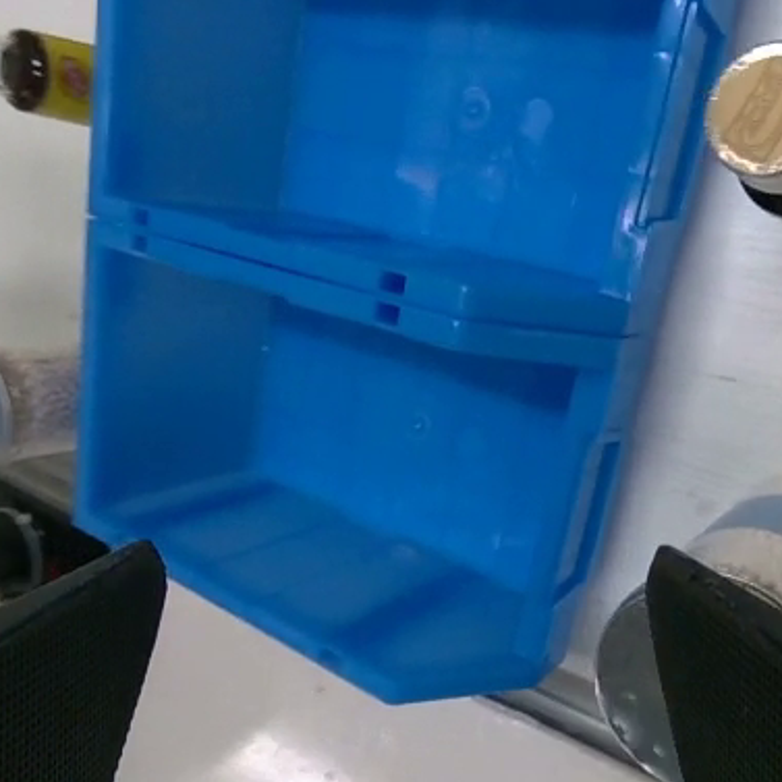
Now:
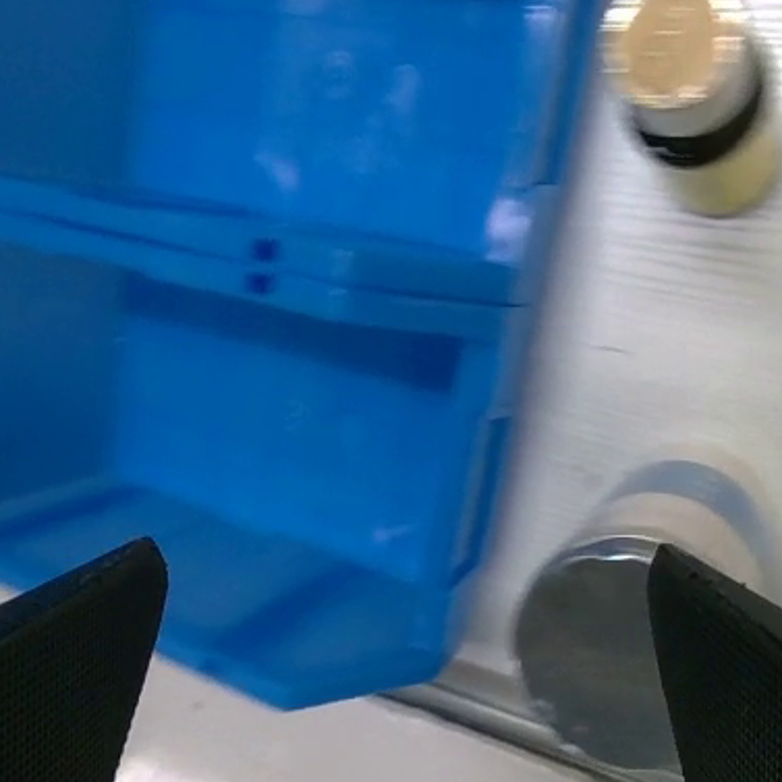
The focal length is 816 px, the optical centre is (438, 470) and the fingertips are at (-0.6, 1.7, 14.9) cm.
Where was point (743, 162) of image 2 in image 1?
out of view
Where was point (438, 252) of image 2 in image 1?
[559, 280]
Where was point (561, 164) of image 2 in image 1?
[683, 198]
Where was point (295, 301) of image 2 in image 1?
[419, 331]
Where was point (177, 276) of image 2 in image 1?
[315, 304]
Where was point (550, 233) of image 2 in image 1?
[670, 263]
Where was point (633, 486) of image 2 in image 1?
[735, 515]
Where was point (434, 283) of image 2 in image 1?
[551, 315]
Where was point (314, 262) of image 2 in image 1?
[438, 295]
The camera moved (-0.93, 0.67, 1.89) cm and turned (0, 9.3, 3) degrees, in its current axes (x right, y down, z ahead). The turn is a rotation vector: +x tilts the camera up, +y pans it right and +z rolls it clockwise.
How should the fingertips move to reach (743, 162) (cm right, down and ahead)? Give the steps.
Match in image 1: out of view, so can't triangulate
Depth ≈ 22.4 cm
Right of the camera = (x − centre x) × depth ÷ focal length = (743 − 438) × 22.4 ÷ 816 = 8.4 cm
Down from the camera = (y − centre y) × depth ÷ focal length = (162 − 470) × 22.4 ÷ 816 = -8.5 cm
Offset = (right, down, depth) − fingertips = (8.4, -8.5, 22.4) − (-0.6, 1.7, 14.9) = (9.0, -10.2, 7.5) cm
Between the fingers? no
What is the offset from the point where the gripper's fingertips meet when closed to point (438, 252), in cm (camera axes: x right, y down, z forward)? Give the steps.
Match in image 1: (559, 280)
Lens distortion: small
Without the rotation = (559, 280) rotated by (0, -9.3, -3) degrees = (416, 279)
Parallax in y = 279 − 252 = 27 px
Pixels from centre = 279 − 470 = -191 px
Depth = (focal length × move down − pixels from centre × move ahead) ÷ parallax = (816 × 0.67 − (-191) × 1.89) ÷ 27 = (546.72 − (-360.99)) ÷ 27 = 907.71 ÷ 27 = 33.6 cm
Right of the camera = (x − centre x) × depth ÷ focal length = (438 − 438) × 33.6 ÷ 816 = 0.0 cm
Down from the camera = (y − centre y) × depth ÷ focal length = (252 − 470) × 33.6 ÷ 816 = -9.0 cm
Offset = (right, down, depth) − fingertips = (0.0, -9.0, 33.6) − (-0.6, 1.7, 14.9) = (0.6, -10.7, 18.7) cm
Between the fingers? no
